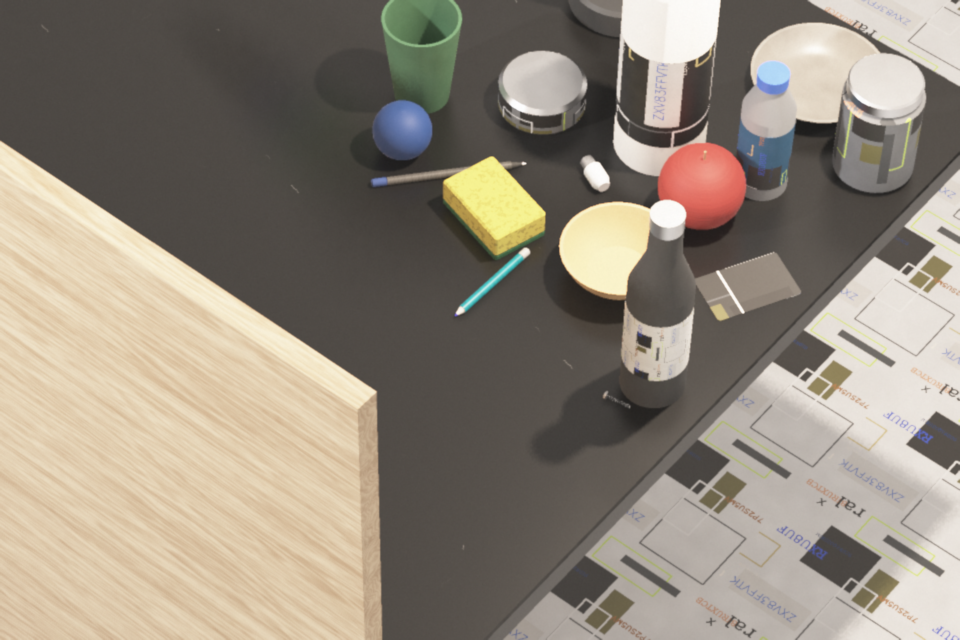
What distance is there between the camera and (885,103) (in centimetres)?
284.2

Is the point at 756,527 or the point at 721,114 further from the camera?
the point at 756,527

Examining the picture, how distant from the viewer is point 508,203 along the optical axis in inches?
113.22

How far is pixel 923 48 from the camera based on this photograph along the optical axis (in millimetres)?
4182

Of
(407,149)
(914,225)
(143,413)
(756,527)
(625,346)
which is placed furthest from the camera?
(914,225)

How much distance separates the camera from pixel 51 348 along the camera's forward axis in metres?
2.415

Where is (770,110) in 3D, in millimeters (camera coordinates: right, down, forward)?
(266, -192, 2836)

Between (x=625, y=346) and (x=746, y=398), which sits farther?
(x=746, y=398)

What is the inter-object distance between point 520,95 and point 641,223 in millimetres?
187

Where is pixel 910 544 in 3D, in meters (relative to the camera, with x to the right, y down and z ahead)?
(0.511, 0.266, 3.669)

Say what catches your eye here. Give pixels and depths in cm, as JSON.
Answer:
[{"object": "sponge", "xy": [494, 208], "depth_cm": 287.2}, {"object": "jar", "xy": [879, 123], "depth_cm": 285.2}]

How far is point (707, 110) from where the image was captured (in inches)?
114.71

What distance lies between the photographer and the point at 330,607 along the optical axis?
2373mm

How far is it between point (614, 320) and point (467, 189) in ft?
0.624

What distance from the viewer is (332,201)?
114.87 inches

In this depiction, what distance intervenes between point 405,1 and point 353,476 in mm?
849

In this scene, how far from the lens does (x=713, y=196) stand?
2.847m

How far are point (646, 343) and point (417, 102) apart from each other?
0.413 metres
